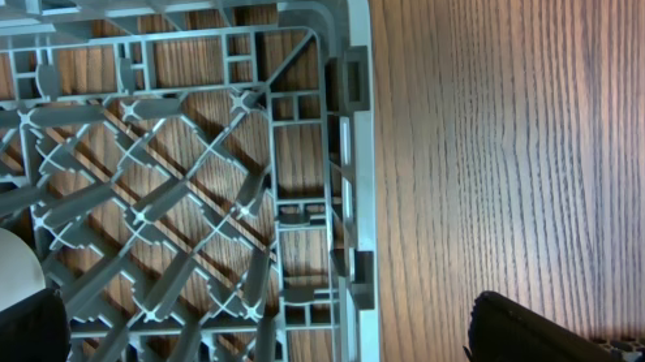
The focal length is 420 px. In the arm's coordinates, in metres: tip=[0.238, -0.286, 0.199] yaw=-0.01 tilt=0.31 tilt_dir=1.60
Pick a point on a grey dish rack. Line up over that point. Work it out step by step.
Grey dish rack: pixel (26, 21)
Spot straight below the gripper: (272, 174)
Error right in the picture ≈ -0.134 m
Error up in the picture ≈ 0.092 m
Picture right, in the arm's axes = (cos(yaw), sin(yaw)) = (cos(-0.01), sin(-0.01)) = (1.000, -0.010)
Picture up, in the arm's axes = (-sin(yaw), cos(yaw)) = (0.010, 1.000)
Move = error right · picture right + error up · picture up = -0.134 · (1.000, -0.010) + 0.092 · (0.010, 1.000) = (-0.133, 0.093) m
Target = tip + move = (0.238, -0.286) + (-0.133, 0.093) = (0.105, -0.193) m
Length of the move = √((-0.133)² + 0.093²) = 0.162 m
Lined up already (within 0.02 m)? 0.162 ≥ 0.02, so no
